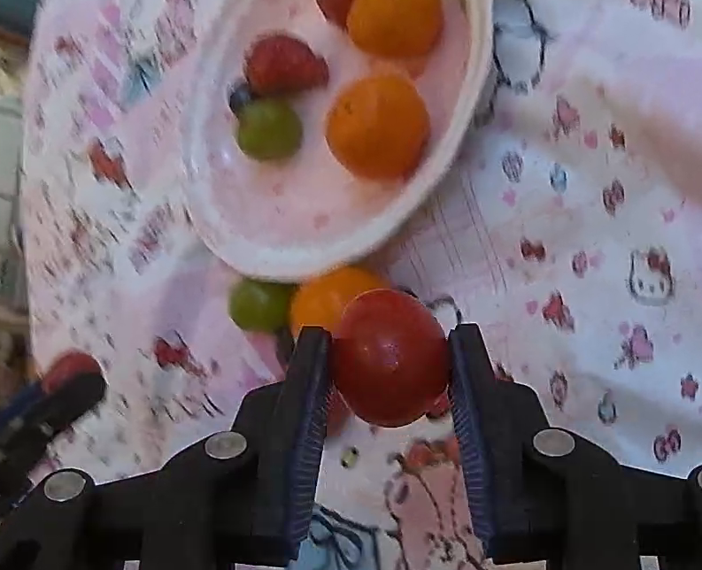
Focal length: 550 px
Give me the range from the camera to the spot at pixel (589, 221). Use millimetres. 169
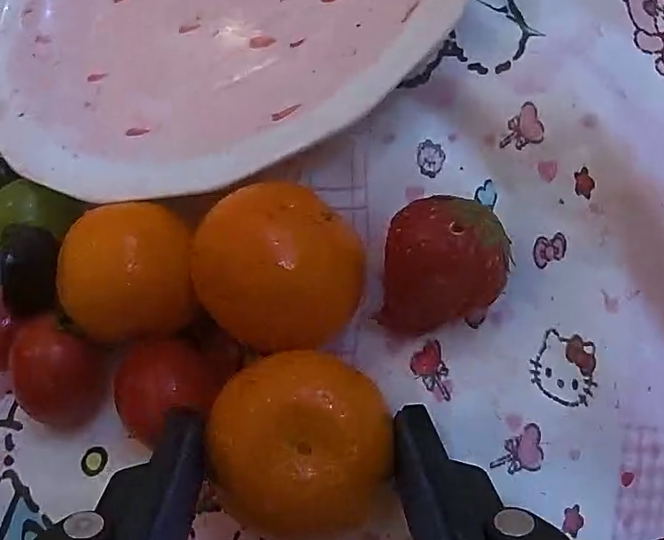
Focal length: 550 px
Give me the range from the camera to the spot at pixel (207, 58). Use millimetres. 178
